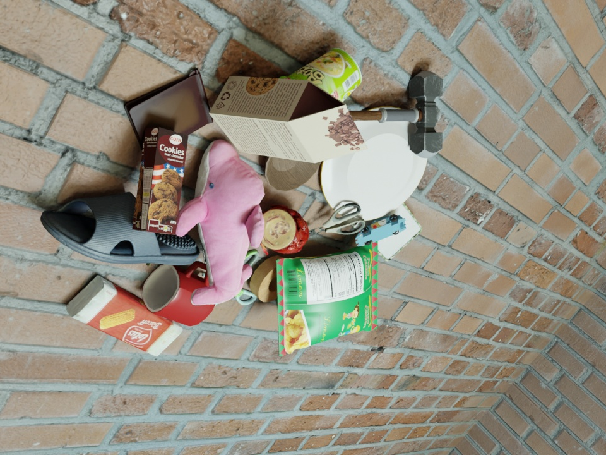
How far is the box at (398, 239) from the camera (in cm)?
124.0
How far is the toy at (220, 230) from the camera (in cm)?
90.5
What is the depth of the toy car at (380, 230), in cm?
117.4
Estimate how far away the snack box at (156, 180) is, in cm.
80.3
